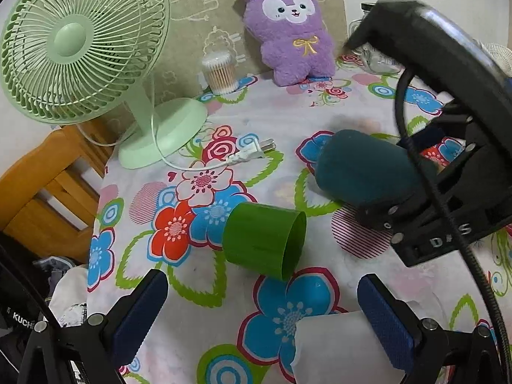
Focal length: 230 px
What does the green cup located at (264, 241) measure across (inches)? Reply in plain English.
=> Side to side, the width of the green cup located at (264, 241) is about 1.8 in.
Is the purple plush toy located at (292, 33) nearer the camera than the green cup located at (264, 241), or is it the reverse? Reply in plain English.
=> Between the purple plush toy located at (292, 33) and the green cup located at (264, 241), the lens is nearest to the green cup.
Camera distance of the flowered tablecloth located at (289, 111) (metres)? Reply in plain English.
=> Looking through the camera, the flowered tablecloth located at (289, 111) is about 0.306 m away.
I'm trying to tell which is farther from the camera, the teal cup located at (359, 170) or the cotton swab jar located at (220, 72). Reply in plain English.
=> When the teal cup located at (359, 170) and the cotton swab jar located at (220, 72) are compared by camera distance, the farther is the cotton swab jar.
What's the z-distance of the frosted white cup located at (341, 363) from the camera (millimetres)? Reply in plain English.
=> The frosted white cup located at (341, 363) is at a depth of 81 mm.
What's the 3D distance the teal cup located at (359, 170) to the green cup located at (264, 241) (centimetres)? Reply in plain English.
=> The green cup located at (264, 241) lies at a distance from the teal cup located at (359, 170) of about 8.9 cm.
